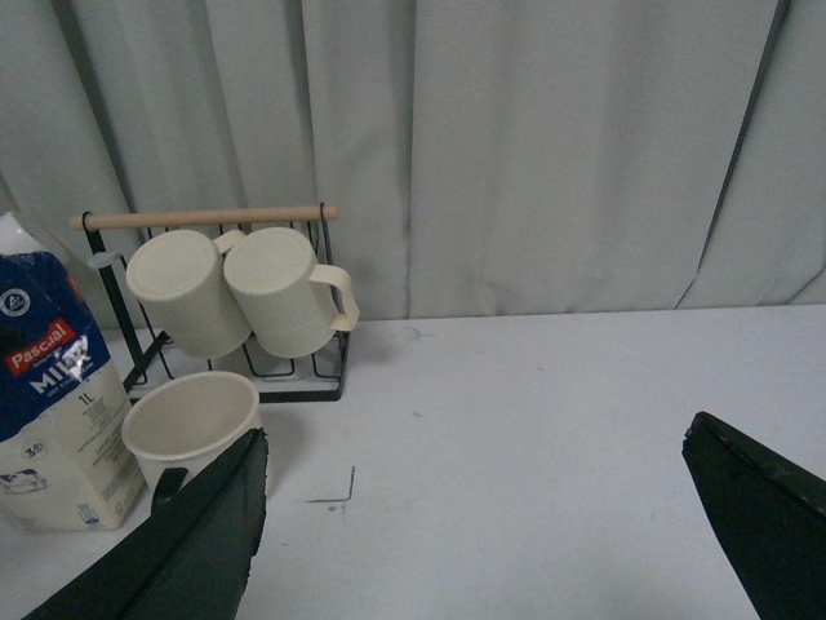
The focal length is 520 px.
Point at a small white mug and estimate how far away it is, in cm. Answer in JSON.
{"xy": [276, 278], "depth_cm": 40.9}
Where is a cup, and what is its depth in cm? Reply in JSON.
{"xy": [173, 274], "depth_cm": 41.1}
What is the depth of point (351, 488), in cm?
41.5
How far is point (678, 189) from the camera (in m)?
0.525
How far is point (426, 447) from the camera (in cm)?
45.3
